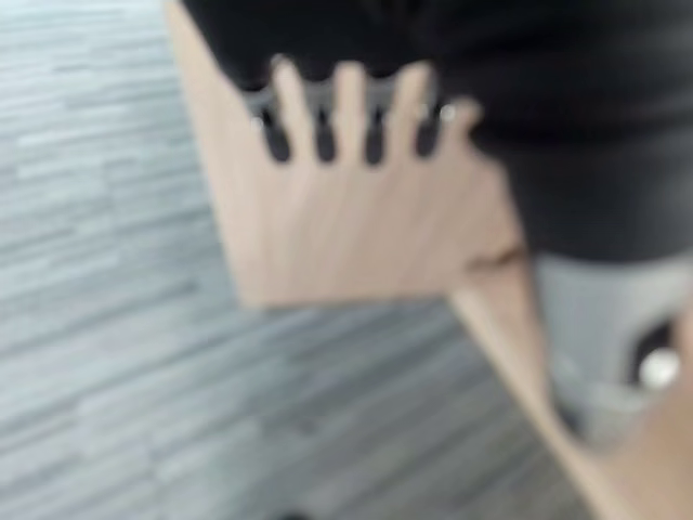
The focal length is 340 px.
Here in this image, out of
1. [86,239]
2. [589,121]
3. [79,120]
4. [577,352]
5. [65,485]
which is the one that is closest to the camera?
[589,121]

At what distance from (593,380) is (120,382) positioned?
1.972 ft

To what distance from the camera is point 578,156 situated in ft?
0.226

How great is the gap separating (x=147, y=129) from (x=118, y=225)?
30.2 cm

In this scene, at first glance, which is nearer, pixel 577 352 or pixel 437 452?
pixel 577 352

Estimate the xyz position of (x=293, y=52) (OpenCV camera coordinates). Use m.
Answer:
(-0.015, -0.058, 0.087)

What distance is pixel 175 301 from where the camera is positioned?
598 mm

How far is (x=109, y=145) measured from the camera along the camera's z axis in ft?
2.587

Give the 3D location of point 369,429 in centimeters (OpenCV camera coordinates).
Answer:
(2.3, 22.5, 51.1)

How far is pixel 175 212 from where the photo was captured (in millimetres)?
707

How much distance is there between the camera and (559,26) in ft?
0.180

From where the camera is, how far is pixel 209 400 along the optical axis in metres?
0.510

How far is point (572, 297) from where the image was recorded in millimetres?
99

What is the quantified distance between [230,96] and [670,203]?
1.073 feet

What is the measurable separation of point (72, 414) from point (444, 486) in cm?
54.0

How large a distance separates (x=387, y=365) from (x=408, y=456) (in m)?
0.140

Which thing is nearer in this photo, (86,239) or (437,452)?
(437,452)

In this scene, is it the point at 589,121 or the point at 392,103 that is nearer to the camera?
the point at 589,121

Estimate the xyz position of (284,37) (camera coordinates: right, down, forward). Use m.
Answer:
(-0.017, -0.060, 0.084)

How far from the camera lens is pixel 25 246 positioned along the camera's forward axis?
634 millimetres

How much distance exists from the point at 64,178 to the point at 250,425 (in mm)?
676

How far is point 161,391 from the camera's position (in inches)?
20.13

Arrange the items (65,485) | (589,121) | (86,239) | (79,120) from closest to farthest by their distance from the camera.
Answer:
(589,121)
(65,485)
(86,239)
(79,120)
